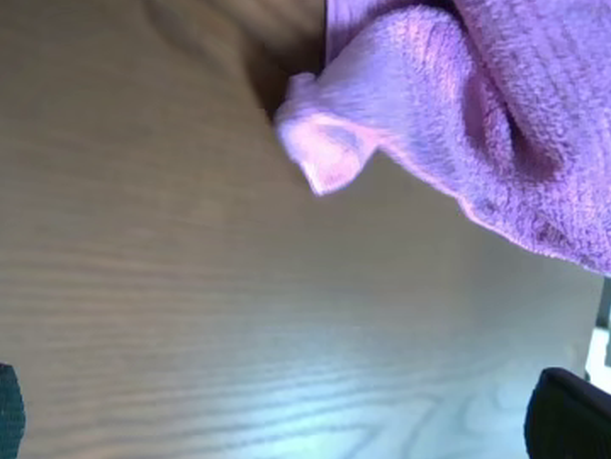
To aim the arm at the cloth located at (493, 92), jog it 4.1 inches to the right and 0.2 inches up.
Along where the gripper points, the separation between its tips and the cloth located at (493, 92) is 7.1 inches.
